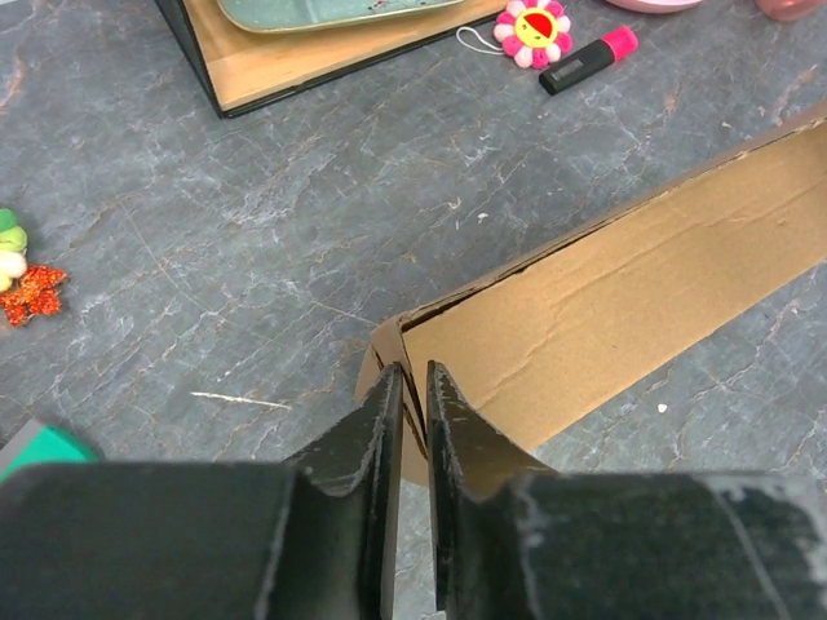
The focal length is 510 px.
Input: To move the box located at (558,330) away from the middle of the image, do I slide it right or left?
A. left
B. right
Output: B.
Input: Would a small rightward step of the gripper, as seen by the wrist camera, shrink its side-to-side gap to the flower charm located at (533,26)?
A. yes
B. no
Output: A.
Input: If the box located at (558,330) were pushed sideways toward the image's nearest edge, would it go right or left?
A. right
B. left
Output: A.
